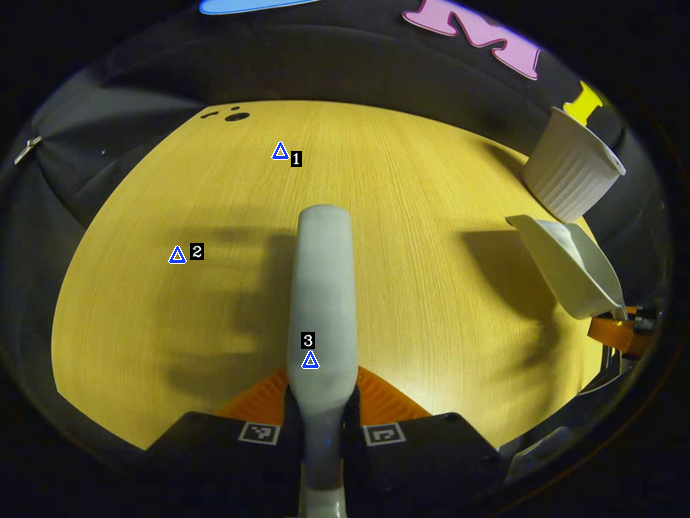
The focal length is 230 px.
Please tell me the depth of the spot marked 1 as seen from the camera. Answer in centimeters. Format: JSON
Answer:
{"result_cm": 29.1}
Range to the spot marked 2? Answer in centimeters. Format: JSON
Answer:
{"result_cm": 18.1}
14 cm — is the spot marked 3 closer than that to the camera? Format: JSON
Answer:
{"result": true}
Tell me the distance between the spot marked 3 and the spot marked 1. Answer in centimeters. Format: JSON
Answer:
{"result_cm": 31.2}
